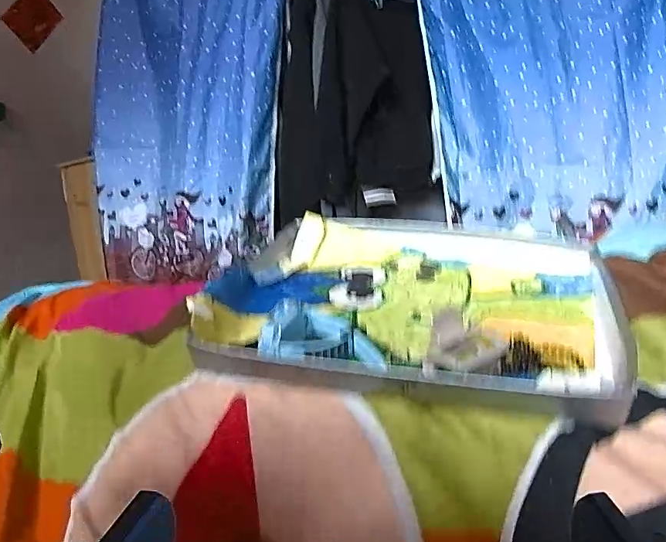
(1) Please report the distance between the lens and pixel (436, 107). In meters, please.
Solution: 1.002 meters
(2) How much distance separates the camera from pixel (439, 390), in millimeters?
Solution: 307 millimeters
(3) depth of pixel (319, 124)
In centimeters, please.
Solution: 110.1 centimeters
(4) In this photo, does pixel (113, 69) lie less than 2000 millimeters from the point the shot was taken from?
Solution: yes
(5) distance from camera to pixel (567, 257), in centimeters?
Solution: 47.2 centimeters
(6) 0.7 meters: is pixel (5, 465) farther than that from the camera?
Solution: no
